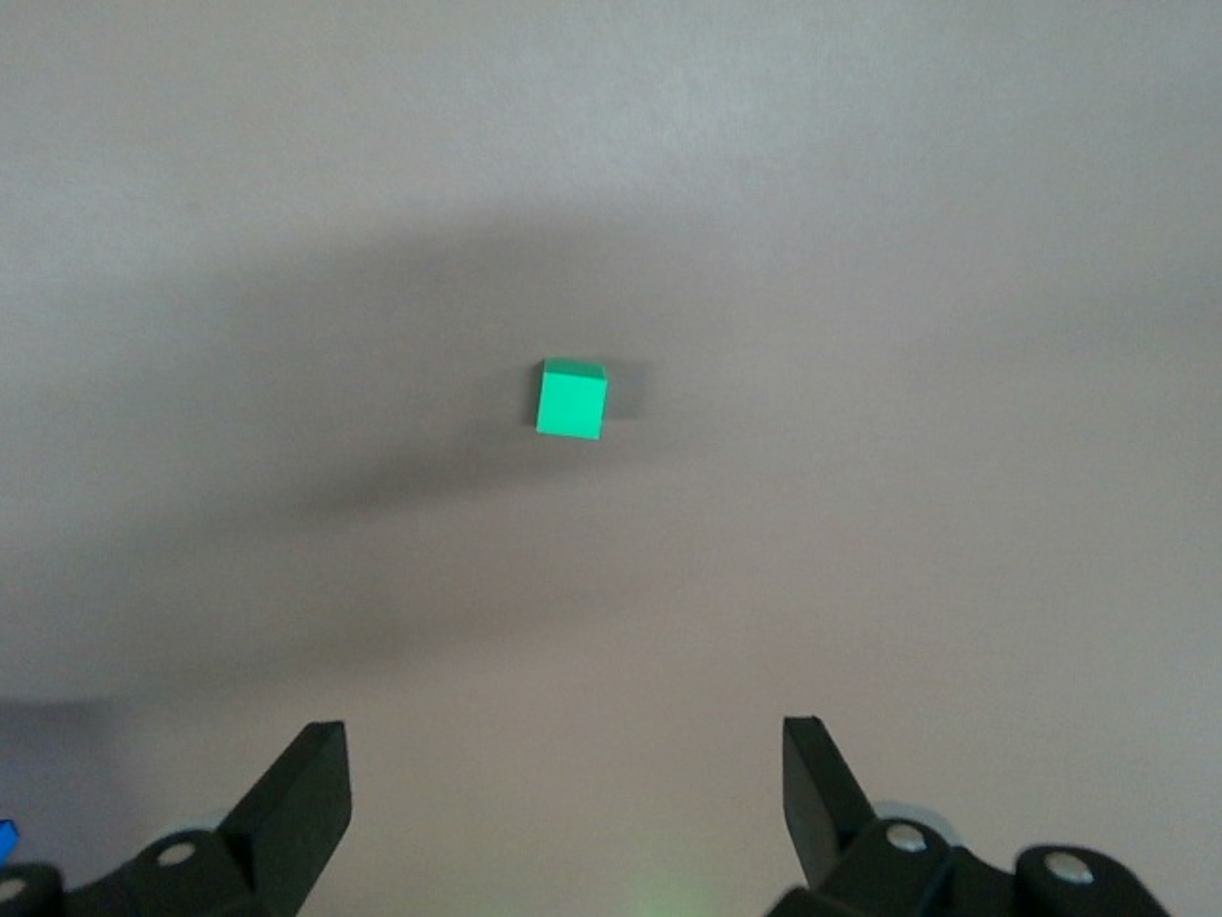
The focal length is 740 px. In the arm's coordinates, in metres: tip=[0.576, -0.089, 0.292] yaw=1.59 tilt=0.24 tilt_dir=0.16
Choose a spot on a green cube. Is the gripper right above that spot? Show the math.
Green cube: pixel (575, 386)
Going straight down, the gripper lands at: (574, 397)
Gap right in the image ≈ 0.001 m
Gap up in the image ≈ 0.006 m
Image right, in the arm's axes = (cos(yaw), sin(yaw)) = (cos(1.59), sin(1.59)) = (-0.019, 1.000)
Image up, in the arm's axes = (-sin(yaw), cos(yaw)) = (-1.000, -0.019)
Move = gap right · image right + gap up · image up = 0.001 · (-0.019, 1.000) + 0.006 · (-1.000, -0.019) = (-0.006, 0.001) m
New position = tip + move = (0.576, -0.089) + (-0.006, 0.001) = (0.570, -0.088) m
Length of the move = √((-0.006)² + 0.001²) = 0.006 m
Lined up (within 0.02 m)? 0.006 < 0.02, so yes
